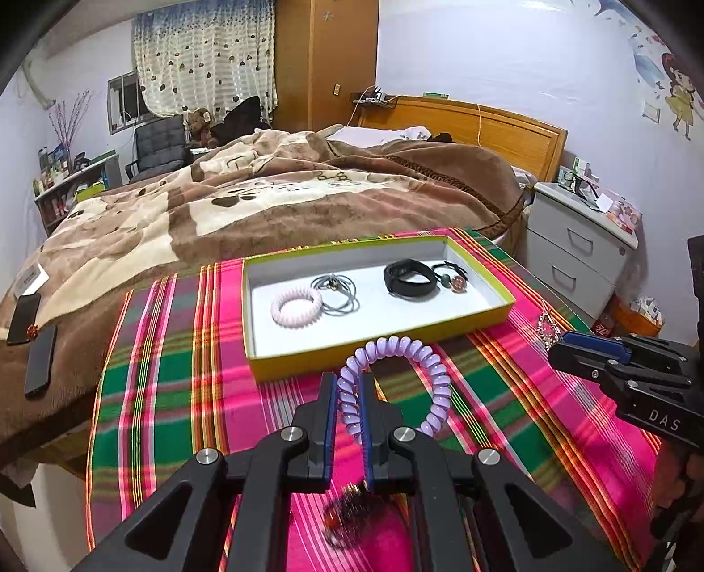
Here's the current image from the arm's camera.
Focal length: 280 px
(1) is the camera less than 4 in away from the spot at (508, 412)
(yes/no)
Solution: No
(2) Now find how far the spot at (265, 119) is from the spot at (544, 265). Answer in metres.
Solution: Just about 2.453 m.
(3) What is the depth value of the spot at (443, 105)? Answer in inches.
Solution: Close to 50.2 in.
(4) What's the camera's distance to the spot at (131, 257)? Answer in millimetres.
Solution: 464 mm from the camera.
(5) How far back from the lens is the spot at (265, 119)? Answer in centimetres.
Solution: Maybe 211.5 cm.
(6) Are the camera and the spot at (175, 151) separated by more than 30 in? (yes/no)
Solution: Yes
